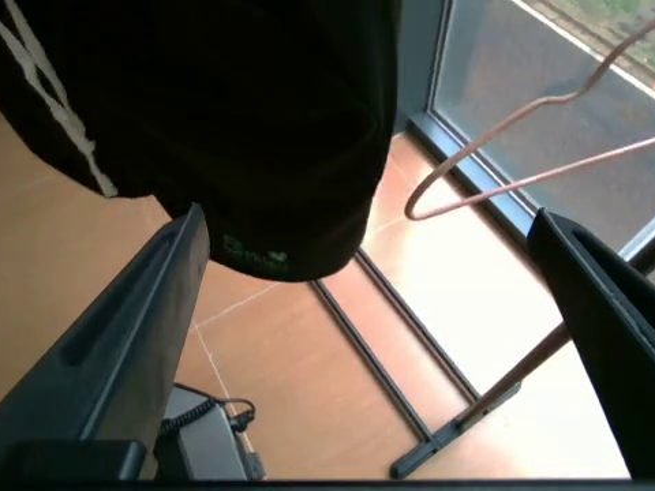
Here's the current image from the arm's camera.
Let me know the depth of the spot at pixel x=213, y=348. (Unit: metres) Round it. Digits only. 1.26
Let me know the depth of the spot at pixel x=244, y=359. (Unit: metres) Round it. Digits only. 1.24
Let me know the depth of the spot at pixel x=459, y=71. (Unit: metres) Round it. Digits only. 1.40
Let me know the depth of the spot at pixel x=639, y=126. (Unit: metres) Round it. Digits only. 0.94
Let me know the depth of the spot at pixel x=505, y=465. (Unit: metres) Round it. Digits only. 1.07
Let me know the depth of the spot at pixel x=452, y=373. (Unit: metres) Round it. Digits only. 1.19
